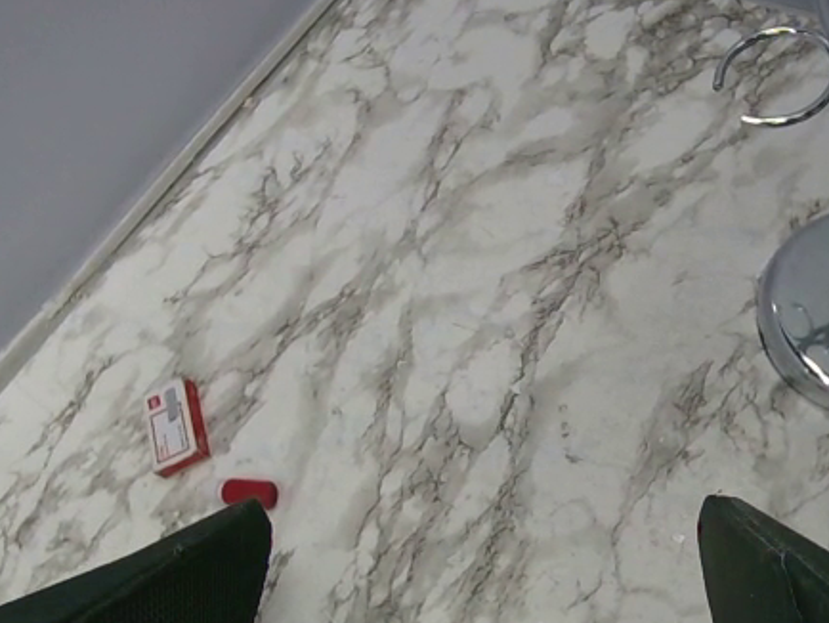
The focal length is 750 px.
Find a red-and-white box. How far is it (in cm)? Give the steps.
Location: (172, 406)
Opposite edges: (149, 432), (201, 421)
Span in pixels = sqrt((201 - 149)^2 + (432 - 421)^2) = 53 px
True span ≈ 4.0 cm
Distance from the camera = focal length * true span / span in pixels = 750 * 4.0 / 53 = 56.6 cm
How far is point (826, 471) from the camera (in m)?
0.446
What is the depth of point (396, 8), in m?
0.694
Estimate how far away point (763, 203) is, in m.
0.524
